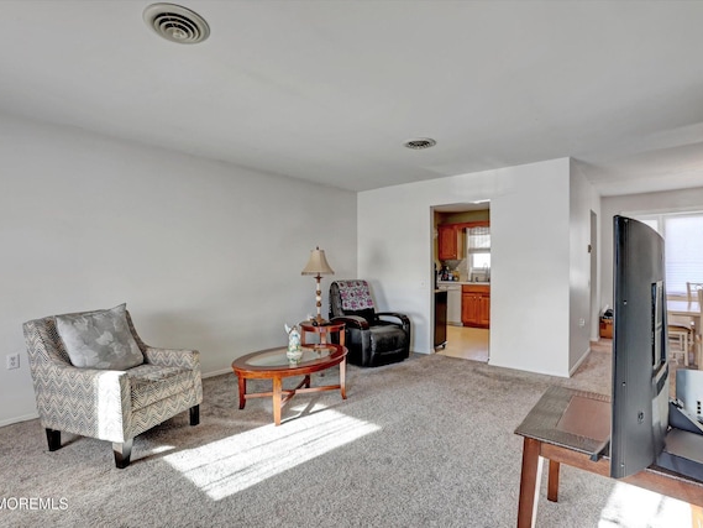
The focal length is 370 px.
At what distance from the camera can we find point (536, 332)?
4.19 m

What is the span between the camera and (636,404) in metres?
0.86

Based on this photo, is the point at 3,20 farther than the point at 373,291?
No

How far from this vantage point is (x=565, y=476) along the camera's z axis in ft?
6.99

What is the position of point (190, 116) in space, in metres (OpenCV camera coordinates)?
(-1.25, -1.14, 2.81)

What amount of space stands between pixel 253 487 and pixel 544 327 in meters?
3.46

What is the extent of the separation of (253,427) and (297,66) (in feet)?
8.08

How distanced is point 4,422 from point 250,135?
9.68 feet

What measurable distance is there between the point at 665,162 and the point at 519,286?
2.11m

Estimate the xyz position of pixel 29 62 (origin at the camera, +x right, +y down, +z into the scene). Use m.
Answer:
(-1.83, -1.14, 2.02)

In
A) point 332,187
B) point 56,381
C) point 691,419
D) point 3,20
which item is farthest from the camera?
point 332,187

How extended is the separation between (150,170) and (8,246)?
1.29 metres

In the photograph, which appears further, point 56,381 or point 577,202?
point 577,202

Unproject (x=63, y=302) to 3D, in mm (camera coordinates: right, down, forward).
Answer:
(-2389, 318, 2958)

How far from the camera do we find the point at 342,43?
1908 mm

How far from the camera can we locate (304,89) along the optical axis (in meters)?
2.39

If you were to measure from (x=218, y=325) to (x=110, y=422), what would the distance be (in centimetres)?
190

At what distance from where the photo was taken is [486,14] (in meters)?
1.70

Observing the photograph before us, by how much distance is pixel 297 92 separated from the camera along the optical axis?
243 cm

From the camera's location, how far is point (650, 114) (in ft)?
9.41

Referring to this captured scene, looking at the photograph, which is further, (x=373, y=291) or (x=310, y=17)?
(x=373, y=291)

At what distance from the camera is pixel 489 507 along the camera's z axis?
1.84 metres

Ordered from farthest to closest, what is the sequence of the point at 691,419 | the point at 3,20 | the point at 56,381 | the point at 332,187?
the point at 332,187, the point at 56,381, the point at 3,20, the point at 691,419
